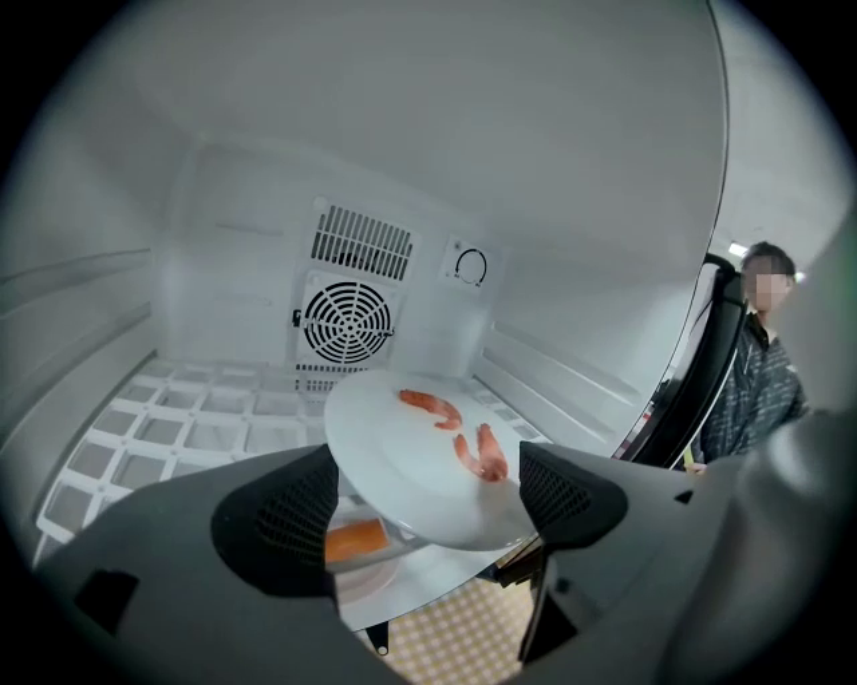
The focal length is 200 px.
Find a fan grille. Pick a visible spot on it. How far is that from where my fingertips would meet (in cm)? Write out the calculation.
Where the fingertips would meet: at (444, 436), depth ≈ 11.0 cm
Fan grille: at (346, 320), depth ≈ 17.1 cm
Ahead = object depth − fingertip depth = 17.1 − 11.0 = 6.1 cm
Right of the fingertips ≈ -8.3 cm
Down from the fingertips ≈ -7.5 cm
Total distance = √(ahead² + right² + down²) = √(6.1² + (-8.3)² + (-7.5)²) = 12.7 cm
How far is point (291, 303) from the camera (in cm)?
15.2
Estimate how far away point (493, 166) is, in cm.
9.0
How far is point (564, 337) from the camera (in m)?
0.18
